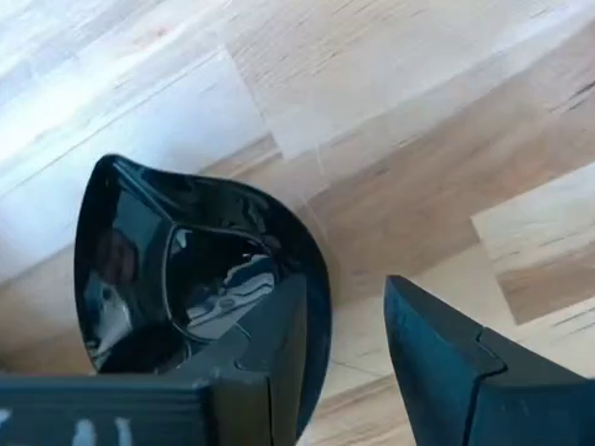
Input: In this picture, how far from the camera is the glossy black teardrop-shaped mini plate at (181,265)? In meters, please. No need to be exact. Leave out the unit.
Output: 0.13
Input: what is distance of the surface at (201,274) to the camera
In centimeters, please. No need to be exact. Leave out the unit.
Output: 13
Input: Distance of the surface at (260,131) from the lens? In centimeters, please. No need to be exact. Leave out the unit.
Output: 14
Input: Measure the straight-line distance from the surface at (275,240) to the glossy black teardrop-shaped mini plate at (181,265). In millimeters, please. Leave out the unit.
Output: 30
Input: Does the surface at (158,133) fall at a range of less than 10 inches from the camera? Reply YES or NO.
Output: YES
